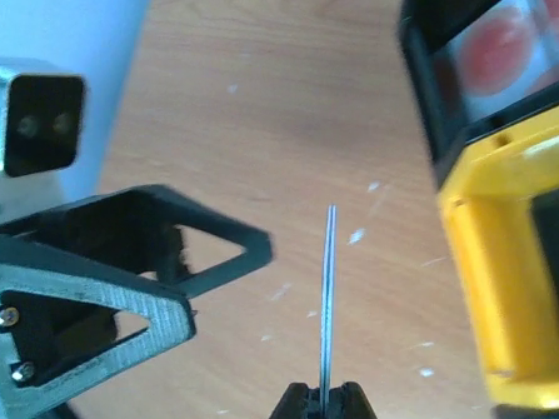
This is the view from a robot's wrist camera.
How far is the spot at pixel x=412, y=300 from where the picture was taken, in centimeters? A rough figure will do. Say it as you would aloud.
thirty-two centimetres

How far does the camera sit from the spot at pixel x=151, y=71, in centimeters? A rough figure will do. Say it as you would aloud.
sixty-one centimetres

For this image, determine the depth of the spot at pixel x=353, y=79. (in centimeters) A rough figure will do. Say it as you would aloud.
thirty-nine centimetres

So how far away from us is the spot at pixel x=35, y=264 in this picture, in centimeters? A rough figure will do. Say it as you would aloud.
seventeen centimetres

